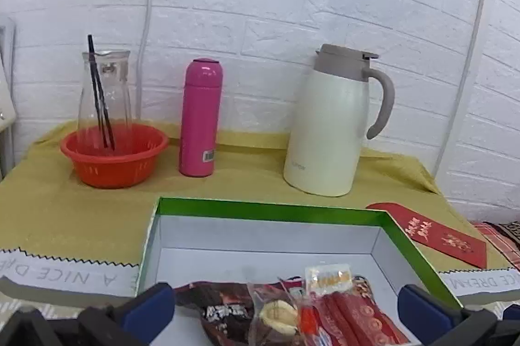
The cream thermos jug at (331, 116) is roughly 15 cm across.
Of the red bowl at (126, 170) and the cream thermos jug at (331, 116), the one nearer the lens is the red bowl.
